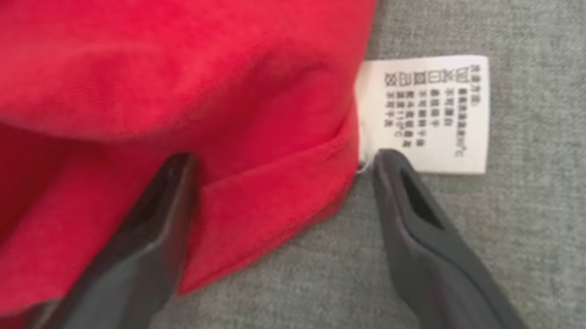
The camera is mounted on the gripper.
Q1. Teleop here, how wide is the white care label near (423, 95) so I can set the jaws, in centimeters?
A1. About 2.6 centimeters

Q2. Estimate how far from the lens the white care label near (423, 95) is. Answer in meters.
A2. About 0.097 meters

